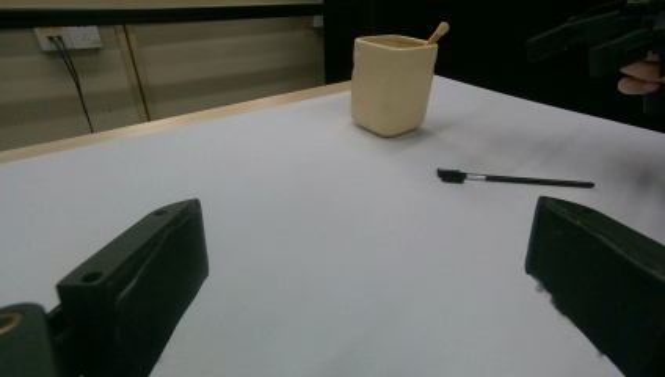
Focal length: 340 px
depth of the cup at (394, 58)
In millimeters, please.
Approximately 382 millimeters.
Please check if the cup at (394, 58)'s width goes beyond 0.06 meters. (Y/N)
Y.
